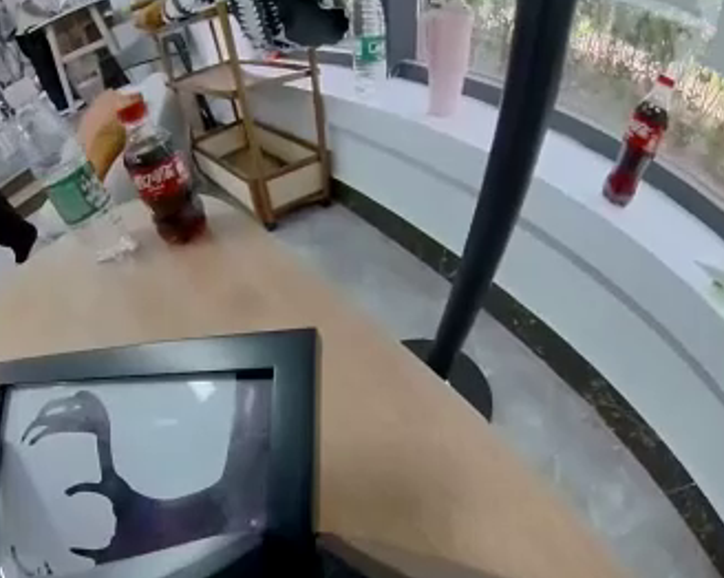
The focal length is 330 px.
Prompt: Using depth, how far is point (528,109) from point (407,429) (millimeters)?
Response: 298mm.

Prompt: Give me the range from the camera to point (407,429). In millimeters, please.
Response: 218mm.

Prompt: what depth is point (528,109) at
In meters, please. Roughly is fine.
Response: 0.30m.

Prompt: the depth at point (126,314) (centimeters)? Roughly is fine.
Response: 29cm.

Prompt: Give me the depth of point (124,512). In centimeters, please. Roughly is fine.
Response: 9cm.

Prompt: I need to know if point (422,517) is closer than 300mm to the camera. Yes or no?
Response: Yes.

